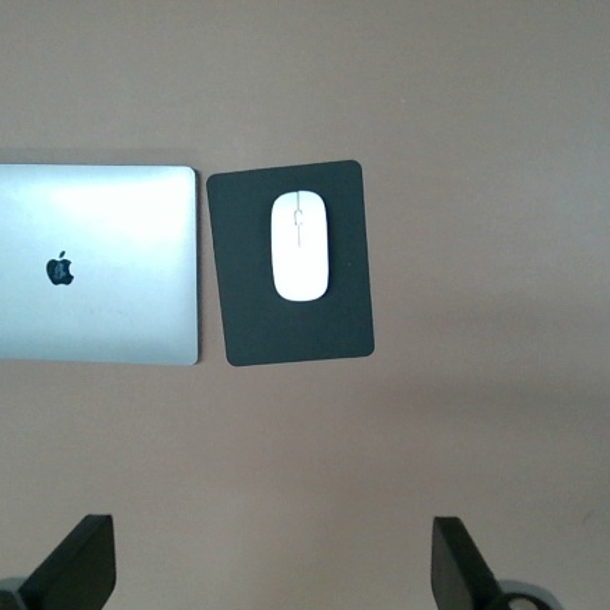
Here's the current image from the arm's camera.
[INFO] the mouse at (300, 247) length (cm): 11
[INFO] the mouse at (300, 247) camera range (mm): 558
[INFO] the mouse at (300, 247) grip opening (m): 0.06
